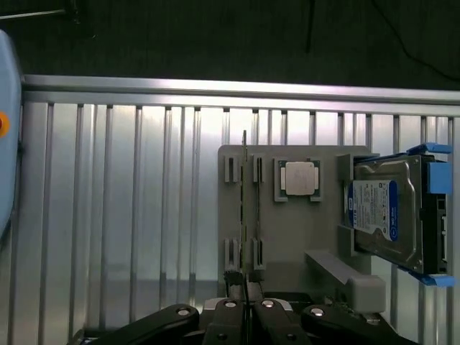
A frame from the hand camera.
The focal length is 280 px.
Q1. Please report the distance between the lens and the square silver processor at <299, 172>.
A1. Maybe 37 cm.

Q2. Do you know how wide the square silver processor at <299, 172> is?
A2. Something like 4 cm.

